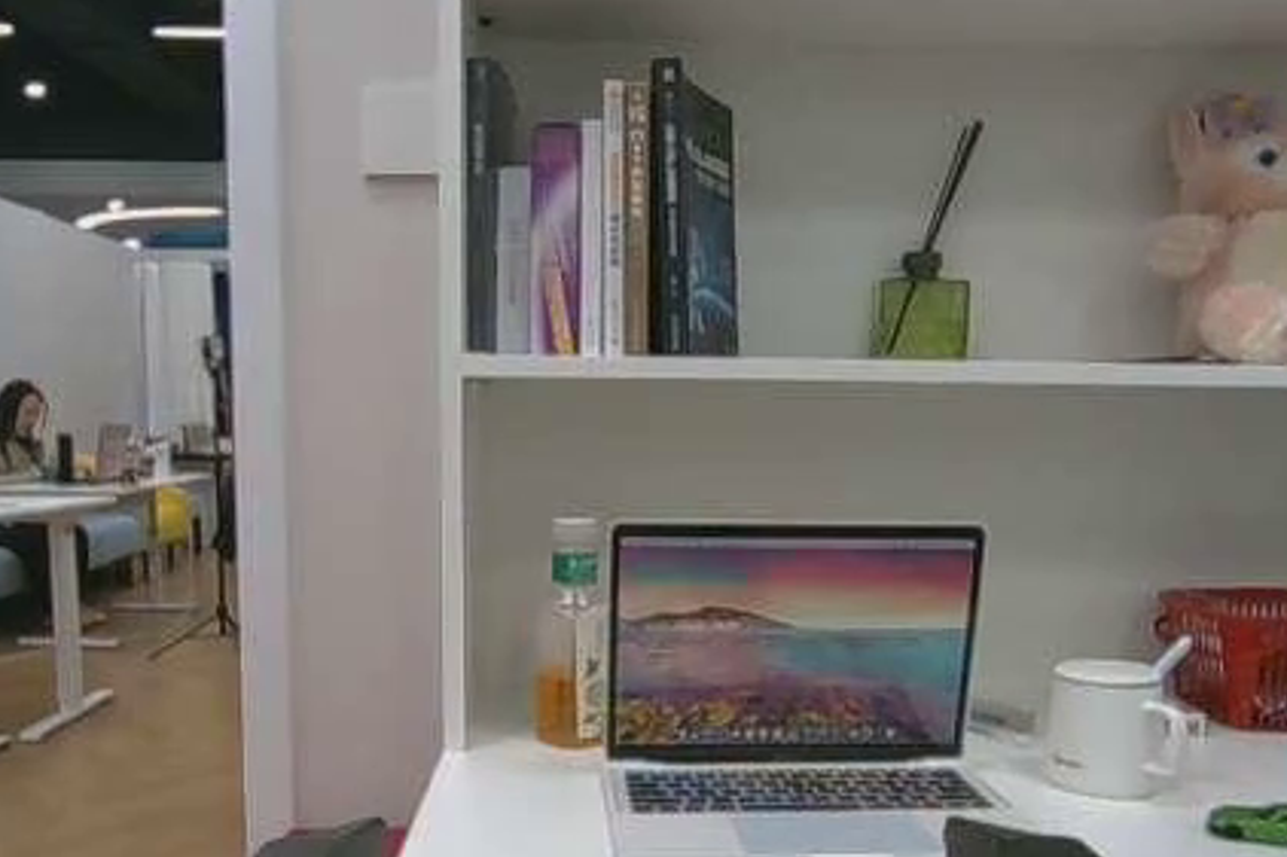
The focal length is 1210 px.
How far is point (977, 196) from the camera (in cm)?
118.5
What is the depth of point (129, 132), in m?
5.585
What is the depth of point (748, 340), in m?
1.189
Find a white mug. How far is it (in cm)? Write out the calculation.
Pixel: (1120, 739)
Opposite edges: (1116, 798), (1130, 662)
Apparent size = sqrt((1130 - 1116)^2 + (798 - 662)^2) = 137 px
Actual size: about 10.4 cm
Depth = focal length * actual size / apparent size = 1210 * 10.4 / 137 = 91.9 cm
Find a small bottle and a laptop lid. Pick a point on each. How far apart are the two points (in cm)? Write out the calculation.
Small bottle: at (571, 669), depth: about 101.7 cm
Laptop lid: at (800, 641), depth: about 93.3 cm
Gap across the image: about 18.1 cm
Depth gap = 101.7 - 93.3 = 8.4 cm
Distance = sqrt(gap across the image^2 + depth gap^2) = sqrt(18.1^2 + 8.4^2) = 20.0 cm
